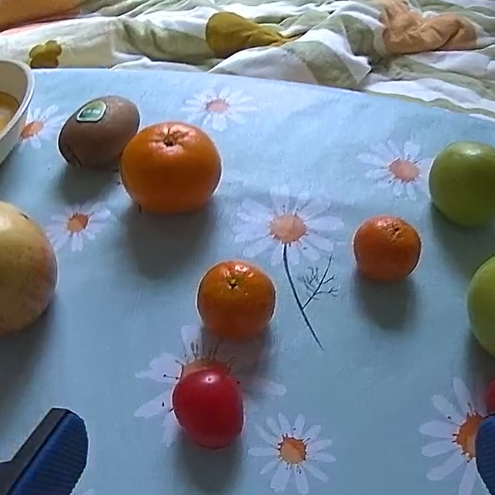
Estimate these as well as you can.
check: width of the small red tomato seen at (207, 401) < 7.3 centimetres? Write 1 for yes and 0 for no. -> 1
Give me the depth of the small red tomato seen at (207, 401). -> ~7.3 inches
